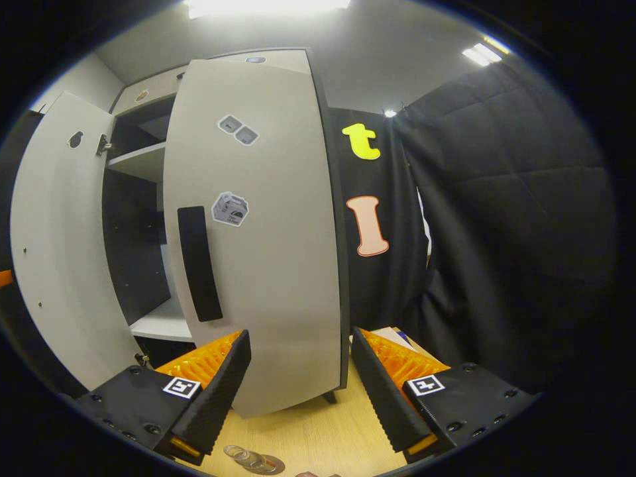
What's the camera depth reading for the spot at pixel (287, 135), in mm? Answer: approximately 305 millimeters
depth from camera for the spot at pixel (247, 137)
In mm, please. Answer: approximately 280 millimeters
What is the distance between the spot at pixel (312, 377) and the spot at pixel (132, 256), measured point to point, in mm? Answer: approximately 558 millimeters
